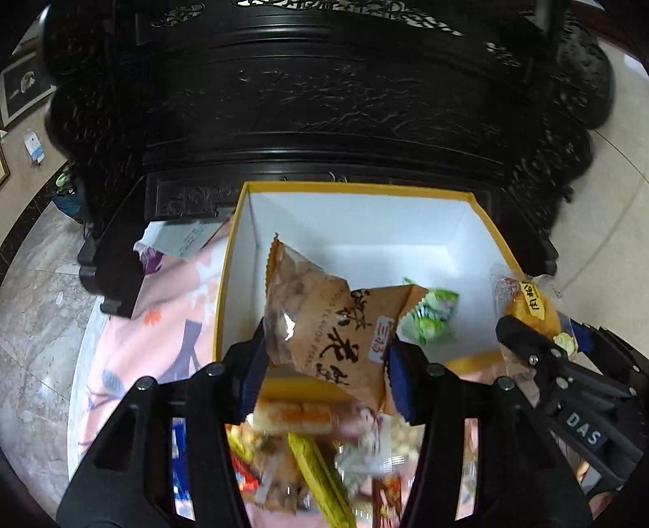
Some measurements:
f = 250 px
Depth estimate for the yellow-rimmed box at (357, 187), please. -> 29.6 cm
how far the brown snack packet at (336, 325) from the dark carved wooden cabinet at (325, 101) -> 27.9 cm
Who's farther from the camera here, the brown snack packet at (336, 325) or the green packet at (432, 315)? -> the green packet
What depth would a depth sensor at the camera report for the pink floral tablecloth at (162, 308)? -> 27.5 cm
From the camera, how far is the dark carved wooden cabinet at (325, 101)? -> 26.9 cm
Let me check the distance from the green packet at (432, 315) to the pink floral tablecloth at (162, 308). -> 36.1 cm
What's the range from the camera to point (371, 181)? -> 35.1 cm
